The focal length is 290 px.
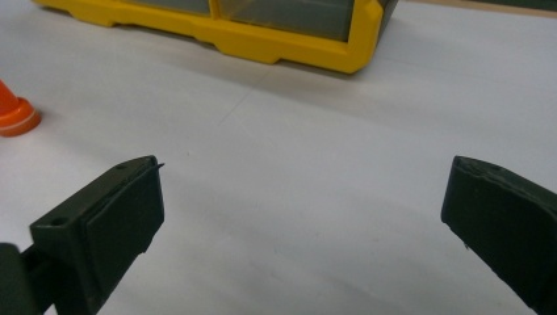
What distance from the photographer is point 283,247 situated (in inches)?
5.29

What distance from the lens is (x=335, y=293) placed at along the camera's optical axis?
0.120 metres

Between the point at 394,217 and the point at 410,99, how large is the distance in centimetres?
10.6

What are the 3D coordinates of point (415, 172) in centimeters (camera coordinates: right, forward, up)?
(7.9, 16.4, -0.9)

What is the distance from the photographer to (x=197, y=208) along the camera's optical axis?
0.491ft

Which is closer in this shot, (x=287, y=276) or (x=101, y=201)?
(x=101, y=201)

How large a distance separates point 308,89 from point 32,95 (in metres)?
0.212

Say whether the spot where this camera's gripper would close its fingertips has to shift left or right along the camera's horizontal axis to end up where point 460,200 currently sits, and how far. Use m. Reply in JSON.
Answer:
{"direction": "right", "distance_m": 0.043}

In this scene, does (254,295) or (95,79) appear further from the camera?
(95,79)

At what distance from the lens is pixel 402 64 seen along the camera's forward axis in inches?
9.56

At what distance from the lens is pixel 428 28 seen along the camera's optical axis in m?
0.292

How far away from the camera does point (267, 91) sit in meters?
0.220

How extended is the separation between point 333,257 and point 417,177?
0.233 ft

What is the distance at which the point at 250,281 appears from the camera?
0.407 ft

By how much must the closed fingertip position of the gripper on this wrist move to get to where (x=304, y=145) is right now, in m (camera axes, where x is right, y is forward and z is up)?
(0.008, 0.068, 0.014)

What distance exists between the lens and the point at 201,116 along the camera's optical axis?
7.88 inches

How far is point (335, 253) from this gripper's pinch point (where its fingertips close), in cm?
4.6

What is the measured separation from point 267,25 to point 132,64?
0.122 m

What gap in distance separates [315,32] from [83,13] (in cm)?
25.6

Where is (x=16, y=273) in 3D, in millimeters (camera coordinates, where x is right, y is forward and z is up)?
(-44, 48, -20)

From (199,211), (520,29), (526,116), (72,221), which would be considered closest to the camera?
(72,221)

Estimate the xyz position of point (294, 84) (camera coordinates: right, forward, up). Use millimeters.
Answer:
(13, 225, 57)

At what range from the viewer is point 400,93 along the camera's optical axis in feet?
0.706

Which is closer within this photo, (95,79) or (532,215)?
(532,215)

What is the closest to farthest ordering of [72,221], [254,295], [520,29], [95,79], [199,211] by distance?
[72,221] < [254,295] < [199,211] < [95,79] < [520,29]

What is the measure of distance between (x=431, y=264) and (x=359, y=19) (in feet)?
0.501

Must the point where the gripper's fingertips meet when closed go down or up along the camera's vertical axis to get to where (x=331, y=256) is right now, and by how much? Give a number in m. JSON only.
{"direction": "down", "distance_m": 0.039}
